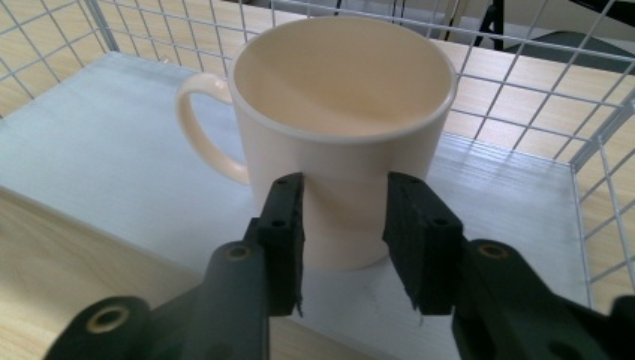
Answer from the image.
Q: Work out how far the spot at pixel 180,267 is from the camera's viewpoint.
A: 17.4 centimeters
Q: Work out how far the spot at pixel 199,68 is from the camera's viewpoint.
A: 30.6 centimeters
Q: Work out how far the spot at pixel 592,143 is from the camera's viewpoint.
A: 19.5 centimeters
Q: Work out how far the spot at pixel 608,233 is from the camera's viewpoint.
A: 19.1 centimeters
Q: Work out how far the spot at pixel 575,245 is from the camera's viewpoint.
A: 17.3 centimeters
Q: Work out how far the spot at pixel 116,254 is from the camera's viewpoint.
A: 19.0 centimeters
